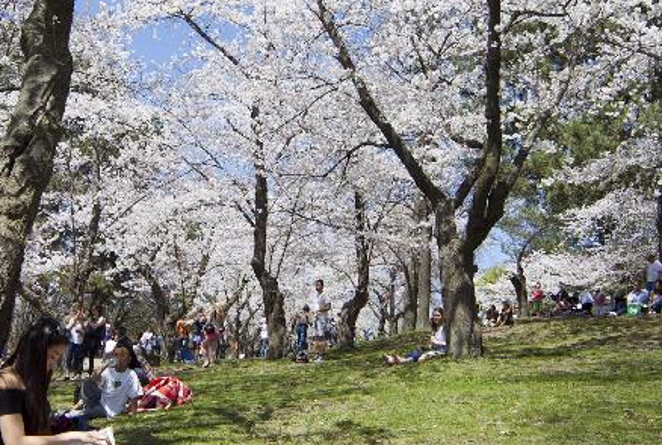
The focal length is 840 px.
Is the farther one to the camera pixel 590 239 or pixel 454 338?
pixel 590 239

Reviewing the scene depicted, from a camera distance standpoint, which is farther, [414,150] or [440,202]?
[414,150]

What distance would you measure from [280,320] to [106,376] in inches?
418

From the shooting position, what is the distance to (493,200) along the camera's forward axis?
1075cm

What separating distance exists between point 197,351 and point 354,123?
470 inches

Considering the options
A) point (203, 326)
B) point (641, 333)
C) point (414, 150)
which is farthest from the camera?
point (203, 326)

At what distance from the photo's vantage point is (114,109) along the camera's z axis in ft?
65.8

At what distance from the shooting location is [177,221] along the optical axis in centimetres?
2380

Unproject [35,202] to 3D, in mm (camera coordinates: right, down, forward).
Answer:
(-1958, -141, 5586)

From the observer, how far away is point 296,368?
567 inches

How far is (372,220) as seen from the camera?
22859 millimetres

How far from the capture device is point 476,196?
10538mm

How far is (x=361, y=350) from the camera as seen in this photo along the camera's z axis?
18.5 m

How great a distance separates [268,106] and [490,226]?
324 inches

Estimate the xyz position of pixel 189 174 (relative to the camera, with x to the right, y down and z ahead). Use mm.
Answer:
(-3770, -1291, 22416)

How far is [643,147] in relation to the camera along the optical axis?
1665 centimetres

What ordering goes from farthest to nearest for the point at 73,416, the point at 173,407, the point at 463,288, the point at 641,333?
the point at 641,333, the point at 463,288, the point at 173,407, the point at 73,416

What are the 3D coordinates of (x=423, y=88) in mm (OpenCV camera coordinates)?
(1786, -2577, 15984)

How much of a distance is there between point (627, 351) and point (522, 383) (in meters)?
2.99

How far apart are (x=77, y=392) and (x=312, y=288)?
2850 centimetres

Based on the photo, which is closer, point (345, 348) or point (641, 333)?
point (641, 333)

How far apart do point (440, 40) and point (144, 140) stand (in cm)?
847

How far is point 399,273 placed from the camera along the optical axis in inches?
1485
